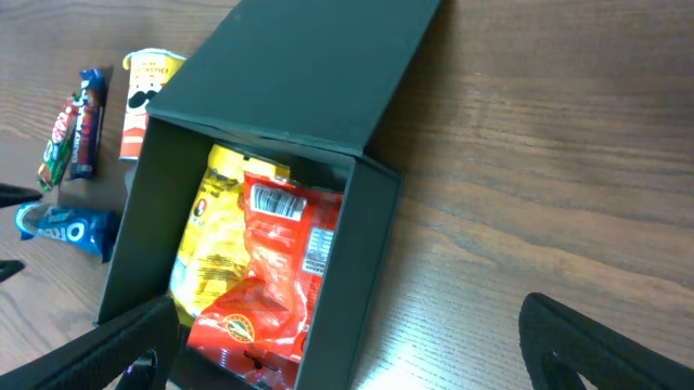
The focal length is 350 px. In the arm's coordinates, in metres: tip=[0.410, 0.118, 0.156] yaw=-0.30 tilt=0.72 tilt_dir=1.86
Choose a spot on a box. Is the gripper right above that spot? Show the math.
Box: at (280, 91)
Spot straight below the gripper: (450, 277)
Error right in the image ≈ -0.098 m
Error up in the image ≈ 0.126 m
Image right, in the arm's axes = (cos(yaw), sin(yaw)) = (cos(-0.30), sin(-0.30)) = (0.955, -0.296)
Image up, in the arm's axes = (-sin(yaw), cos(yaw)) = (0.296, 0.955)
Move = error right × image right + error up × image up = -0.098 × (0.955, -0.296) + 0.126 × (0.296, 0.955) = (-0.056, 0.149) m
New position = tip + move = (0.410, 0.118) + (-0.056, 0.149) = (0.354, 0.267) m
Distance to move = √((-0.056)² + 0.149²) = 0.159 m
Lined up (within 0.02 m)? 0.159 ≥ 0.02, so no
